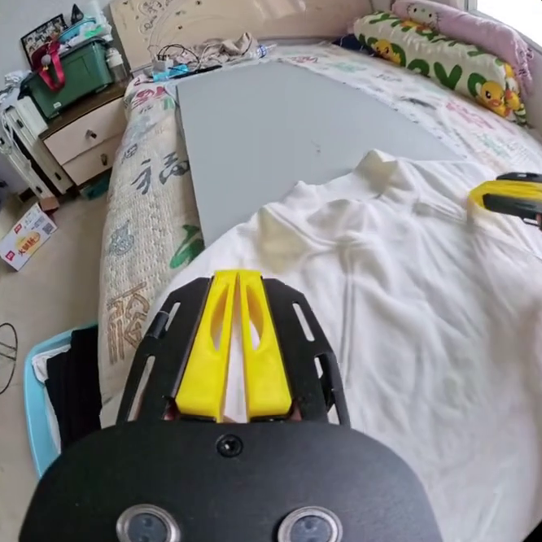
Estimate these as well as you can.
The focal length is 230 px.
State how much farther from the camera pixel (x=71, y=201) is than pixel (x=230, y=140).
102.7cm.
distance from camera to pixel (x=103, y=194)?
151.1cm.
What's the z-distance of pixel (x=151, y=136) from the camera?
59.4cm.
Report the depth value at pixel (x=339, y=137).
46.4cm.
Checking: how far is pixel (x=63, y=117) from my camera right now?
101.7cm.
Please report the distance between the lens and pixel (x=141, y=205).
42.3cm.
